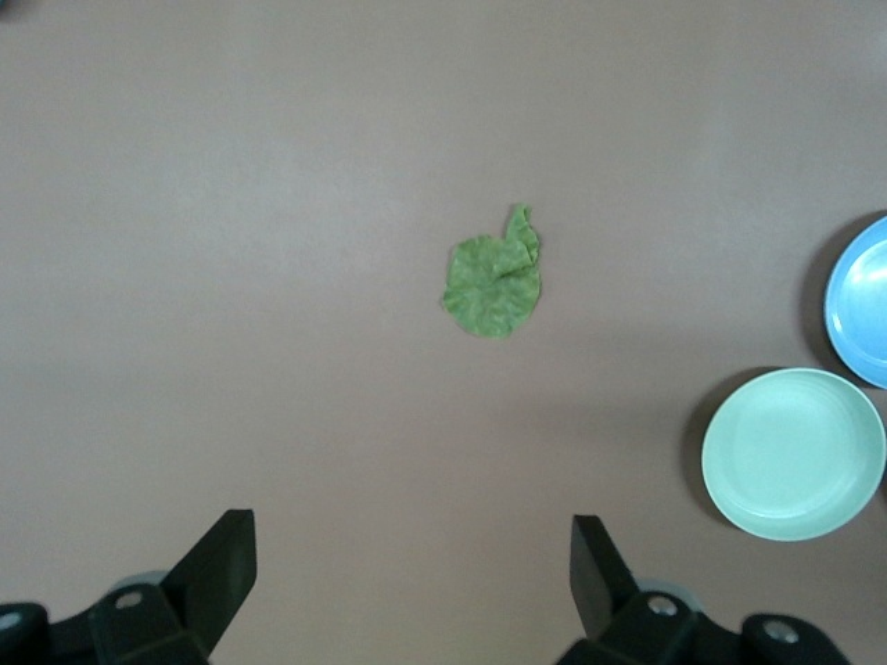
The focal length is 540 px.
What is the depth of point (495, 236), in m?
0.597
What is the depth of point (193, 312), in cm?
62.1
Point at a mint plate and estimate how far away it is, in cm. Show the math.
Location: (793, 453)
Edge pixels: (793, 369), (793, 541)
Apparent span = 541 − 369 = 172 px
Actual span ≈ 19.7 cm
Depth = focal length × actual span / apparent span = 540 × 19.7 / 172 = 61.8 cm
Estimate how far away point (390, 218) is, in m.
0.599
